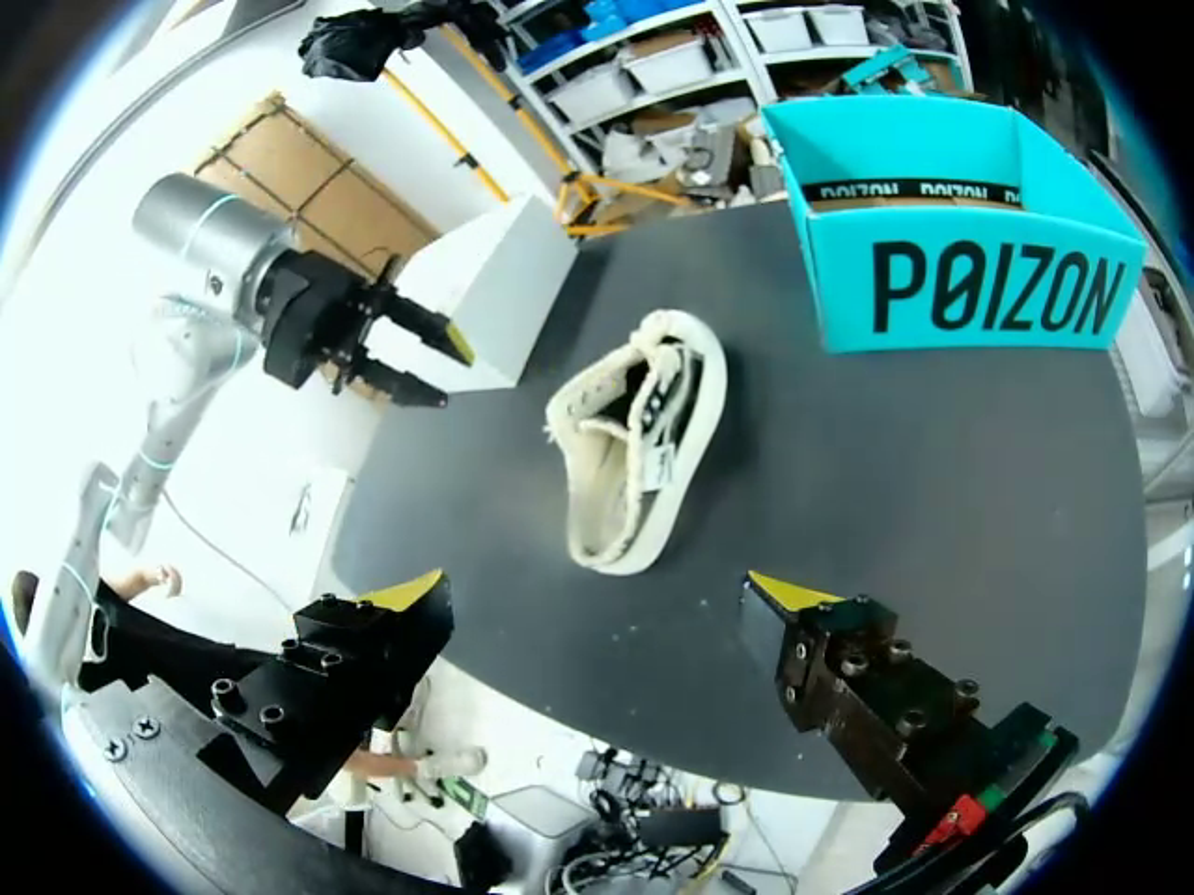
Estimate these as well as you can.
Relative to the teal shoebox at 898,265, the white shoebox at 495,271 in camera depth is farther.
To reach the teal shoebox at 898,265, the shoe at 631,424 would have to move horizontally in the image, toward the right.
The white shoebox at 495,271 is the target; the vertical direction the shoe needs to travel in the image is up.
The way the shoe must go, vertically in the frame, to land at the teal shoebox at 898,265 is up.
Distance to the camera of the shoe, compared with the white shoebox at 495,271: closer.
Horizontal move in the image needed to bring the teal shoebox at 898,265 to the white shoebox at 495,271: left.
